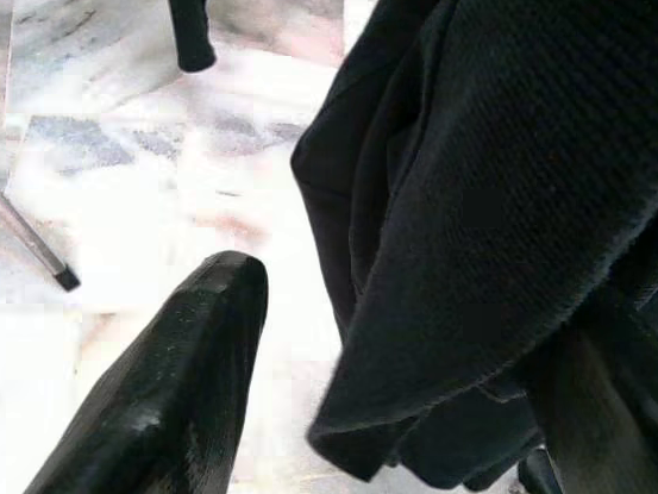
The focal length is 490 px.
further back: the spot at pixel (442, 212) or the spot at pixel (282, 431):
The spot at pixel (282, 431)
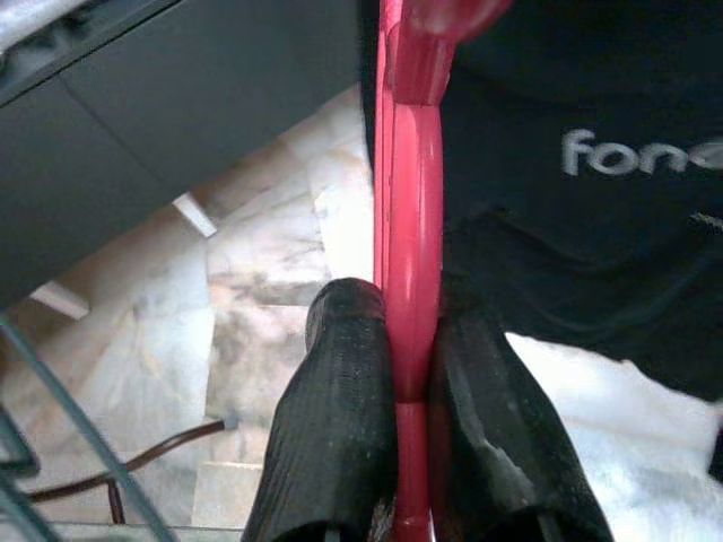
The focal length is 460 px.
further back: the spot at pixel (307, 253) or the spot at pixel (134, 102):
The spot at pixel (307, 253)
